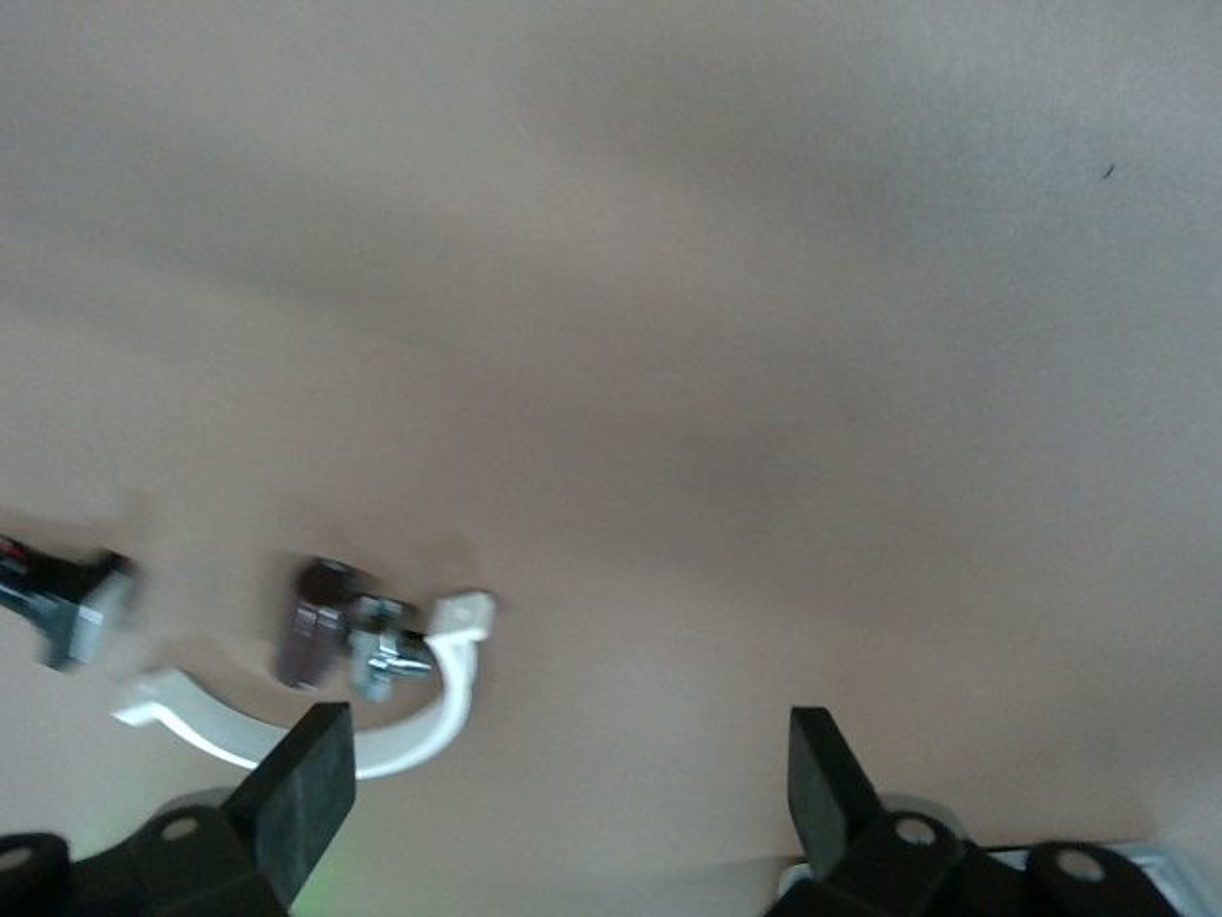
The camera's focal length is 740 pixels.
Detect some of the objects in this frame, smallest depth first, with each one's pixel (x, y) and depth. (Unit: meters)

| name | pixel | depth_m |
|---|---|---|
| black plastic part | [52, 593] | 0.323 |
| dark purple cylinder | [323, 591] | 0.333 |
| silver metal fitting | [382, 652] | 0.357 |
| white curved plastic part | [172, 698] | 0.375 |

